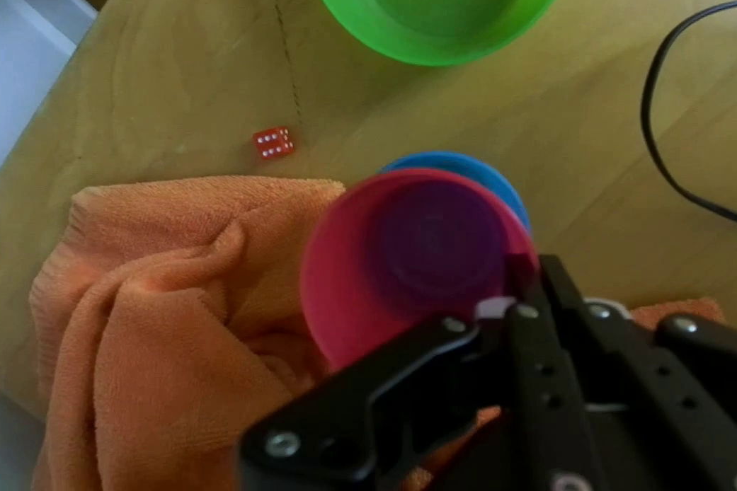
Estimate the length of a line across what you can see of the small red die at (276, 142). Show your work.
True span ≈ 1.9 cm
Opposite edges: (256, 148), (292, 138)
Span in pixels = √((292 − 256)² + (148 − 138)²) = 37 px
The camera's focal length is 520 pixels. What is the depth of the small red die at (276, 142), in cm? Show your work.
Depth = focal length × true span ÷ span in pixels = 520 × 1.9 ÷ 37 = 26.7 cm
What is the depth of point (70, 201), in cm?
31.0
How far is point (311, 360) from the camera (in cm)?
29.1
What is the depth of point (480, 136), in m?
0.283
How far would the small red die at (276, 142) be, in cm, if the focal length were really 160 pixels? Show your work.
Depth = focal length × true span ÷ span in pixels = 160 × 1.9 ÷ 37 = 8.2 cm
